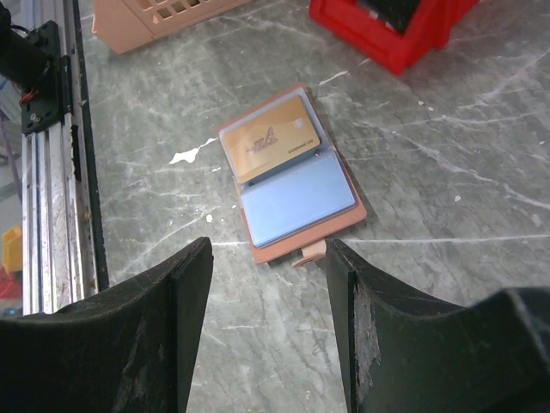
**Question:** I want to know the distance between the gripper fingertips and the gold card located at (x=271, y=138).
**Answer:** ~0.190 m

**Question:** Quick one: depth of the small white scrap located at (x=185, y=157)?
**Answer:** ~0.375 m

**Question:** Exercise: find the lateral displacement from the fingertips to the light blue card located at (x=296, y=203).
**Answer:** Right 0.016 m

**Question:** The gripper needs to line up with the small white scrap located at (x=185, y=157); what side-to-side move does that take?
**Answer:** Left 0.104 m

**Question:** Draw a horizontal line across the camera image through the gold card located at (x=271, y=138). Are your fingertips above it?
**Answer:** No

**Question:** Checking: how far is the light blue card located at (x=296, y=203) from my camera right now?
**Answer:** ~0.299 m

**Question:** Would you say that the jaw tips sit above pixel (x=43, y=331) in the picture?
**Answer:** Yes

